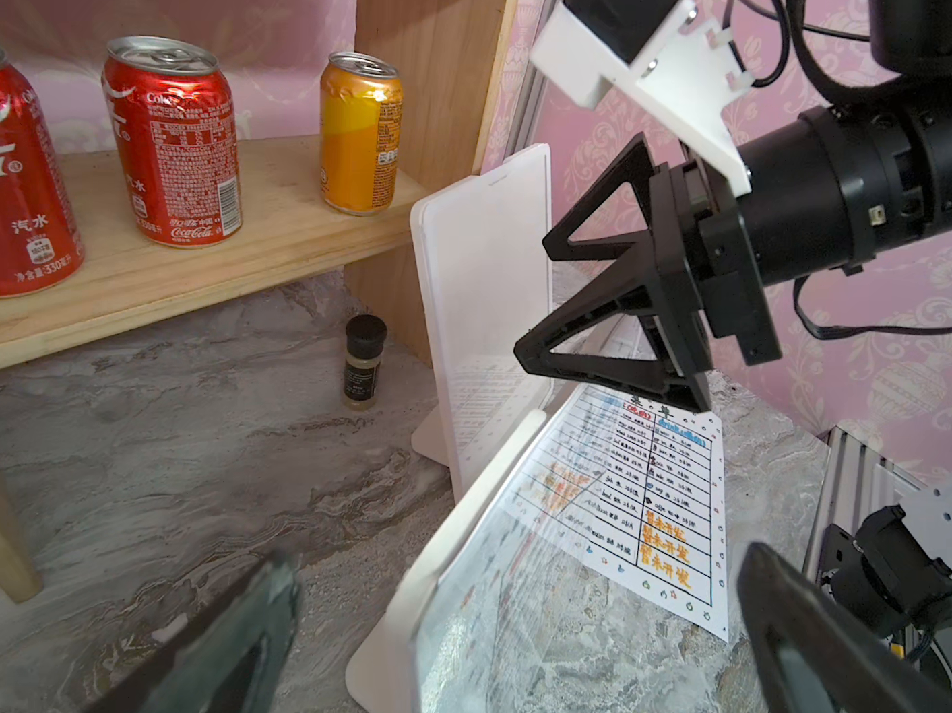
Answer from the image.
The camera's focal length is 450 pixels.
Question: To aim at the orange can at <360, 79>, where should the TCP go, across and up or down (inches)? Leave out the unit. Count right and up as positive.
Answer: (-4.8, 3.1)

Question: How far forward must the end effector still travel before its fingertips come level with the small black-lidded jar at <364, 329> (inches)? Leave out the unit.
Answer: 13.7

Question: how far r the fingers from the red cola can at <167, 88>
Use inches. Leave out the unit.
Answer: 12.1

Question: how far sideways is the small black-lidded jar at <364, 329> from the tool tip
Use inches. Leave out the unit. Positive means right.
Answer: -6.3

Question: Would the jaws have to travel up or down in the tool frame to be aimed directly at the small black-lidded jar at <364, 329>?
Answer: down

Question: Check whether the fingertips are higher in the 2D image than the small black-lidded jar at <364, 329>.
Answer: no

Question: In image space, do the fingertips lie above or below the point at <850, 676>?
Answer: above

